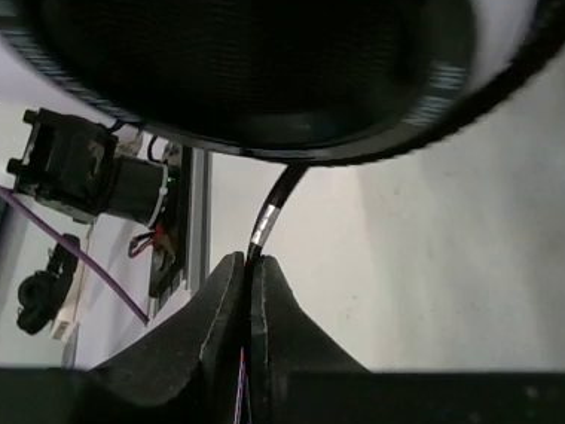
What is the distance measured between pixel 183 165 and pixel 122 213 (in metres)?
0.08

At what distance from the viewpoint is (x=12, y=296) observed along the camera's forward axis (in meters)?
2.49

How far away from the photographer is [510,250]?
0.18 metres

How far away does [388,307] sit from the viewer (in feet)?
0.75

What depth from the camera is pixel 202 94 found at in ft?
0.30

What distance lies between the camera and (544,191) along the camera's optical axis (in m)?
0.17

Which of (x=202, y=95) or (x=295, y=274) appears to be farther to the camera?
(x=295, y=274)

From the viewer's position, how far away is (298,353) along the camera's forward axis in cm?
8.4

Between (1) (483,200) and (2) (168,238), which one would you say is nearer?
(1) (483,200)

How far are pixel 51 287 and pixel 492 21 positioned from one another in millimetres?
1029

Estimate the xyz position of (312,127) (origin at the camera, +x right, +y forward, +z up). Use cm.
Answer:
(0.5, 9.5, 1.4)

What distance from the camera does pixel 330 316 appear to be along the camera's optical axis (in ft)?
0.86

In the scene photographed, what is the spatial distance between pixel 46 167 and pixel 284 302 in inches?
17.71

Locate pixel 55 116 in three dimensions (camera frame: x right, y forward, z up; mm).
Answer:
(-201, 511, 84)

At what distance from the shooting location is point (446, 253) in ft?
0.68

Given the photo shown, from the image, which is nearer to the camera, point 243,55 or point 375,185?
point 243,55

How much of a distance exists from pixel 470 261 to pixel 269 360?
13.1cm

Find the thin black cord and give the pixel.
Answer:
[278,195]
